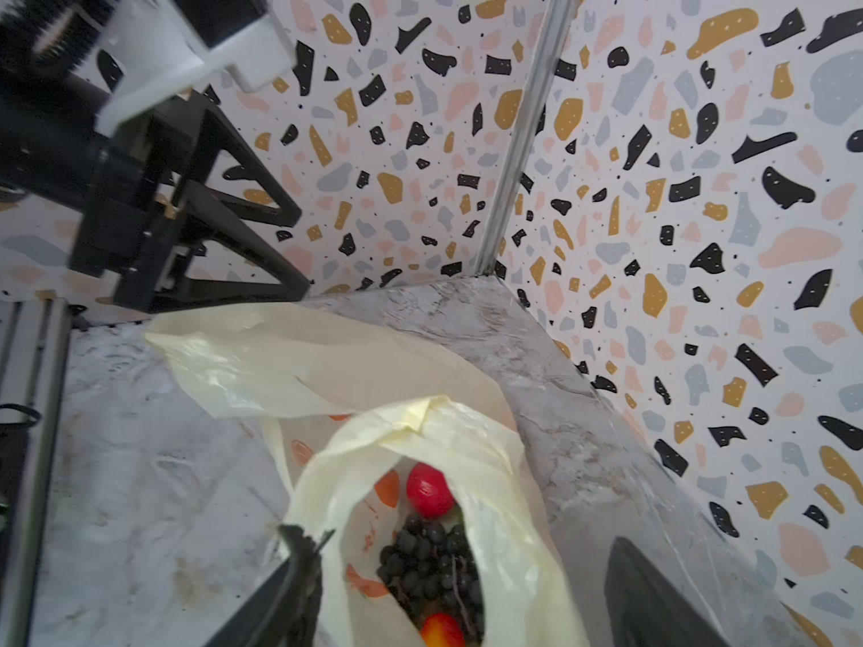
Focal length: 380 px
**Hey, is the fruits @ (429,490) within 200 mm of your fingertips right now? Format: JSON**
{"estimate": false}

